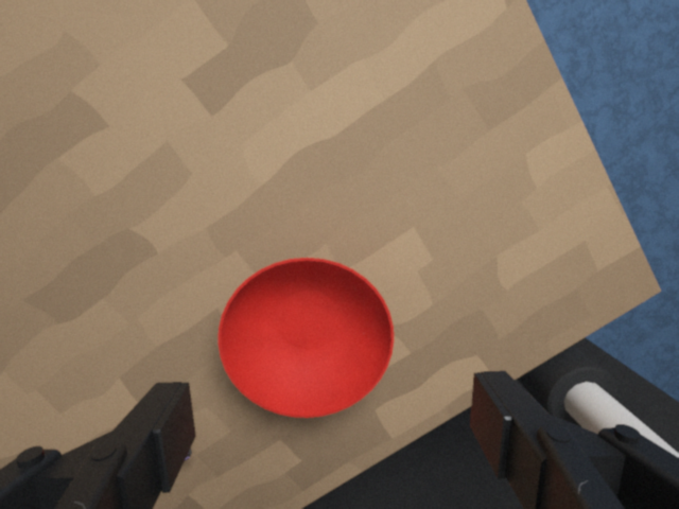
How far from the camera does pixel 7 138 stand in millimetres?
390

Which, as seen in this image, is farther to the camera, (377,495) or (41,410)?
(377,495)

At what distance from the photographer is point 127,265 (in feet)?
1.410

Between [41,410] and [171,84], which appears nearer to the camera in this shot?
[171,84]

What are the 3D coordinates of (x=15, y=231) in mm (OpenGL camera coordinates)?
(-342, 24, -413)

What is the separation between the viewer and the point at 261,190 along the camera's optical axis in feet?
1.371

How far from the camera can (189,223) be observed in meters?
0.422

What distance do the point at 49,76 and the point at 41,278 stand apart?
8.21 inches

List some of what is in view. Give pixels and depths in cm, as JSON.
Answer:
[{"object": "bowl", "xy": [306, 337], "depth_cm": 46.0}]

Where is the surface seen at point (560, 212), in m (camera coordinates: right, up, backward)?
(0.251, 0.048, -0.445)

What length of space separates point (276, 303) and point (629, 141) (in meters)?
1.286

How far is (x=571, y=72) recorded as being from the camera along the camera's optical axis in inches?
44.79

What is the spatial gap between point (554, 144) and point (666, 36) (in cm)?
112.3

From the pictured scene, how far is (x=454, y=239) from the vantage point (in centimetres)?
44.5

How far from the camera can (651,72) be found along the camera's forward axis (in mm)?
1152

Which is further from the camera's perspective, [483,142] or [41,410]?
[41,410]

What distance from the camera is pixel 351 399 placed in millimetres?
429

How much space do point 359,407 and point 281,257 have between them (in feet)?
0.715
